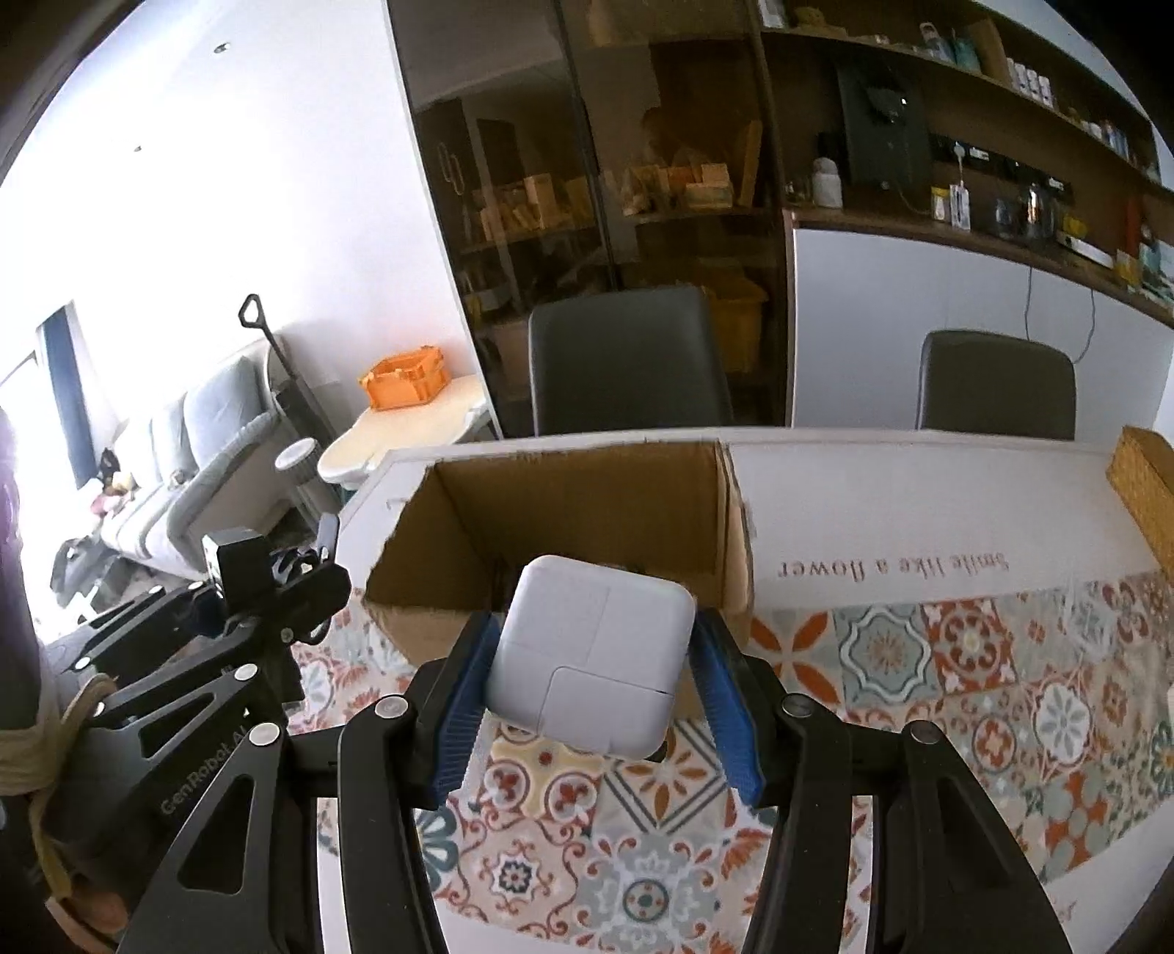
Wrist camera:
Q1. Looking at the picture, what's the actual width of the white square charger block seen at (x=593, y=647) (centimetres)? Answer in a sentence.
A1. From the image, the width of the white square charger block seen at (x=593, y=647) is estimated at 4.1 cm.

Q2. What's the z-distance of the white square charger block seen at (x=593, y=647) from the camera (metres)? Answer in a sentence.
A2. From the lens, the white square charger block seen at (x=593, y=647) is about 0.095 m away.

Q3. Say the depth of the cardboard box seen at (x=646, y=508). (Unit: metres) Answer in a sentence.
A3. The cardboard box seen at (x=646, y=508) has a depth from the camera of 0.358 m.

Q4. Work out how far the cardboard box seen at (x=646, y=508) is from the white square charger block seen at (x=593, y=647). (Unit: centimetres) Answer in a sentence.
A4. distance from the cardboard box seen at (x=646, y=508) to the white square charger block seen at (x=593, y=647) is roughly 26.7 cm

